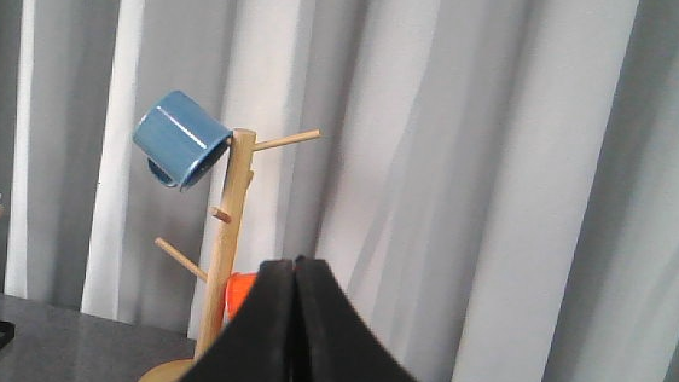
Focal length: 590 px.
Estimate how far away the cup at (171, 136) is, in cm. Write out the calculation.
Actual size ≈ 7.4 cm
Opposite edges: (145, 115), (209, 167)
Apparent size = √((209 − 145)² + (167 − 115)²) = 82 px
Distance from the camera = focal length × actual size / apparent size = 590 × 7.4 / 82 = 53.2 cm
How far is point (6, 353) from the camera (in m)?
0.64
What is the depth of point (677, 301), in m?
0.61
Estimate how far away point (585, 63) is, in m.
0.57
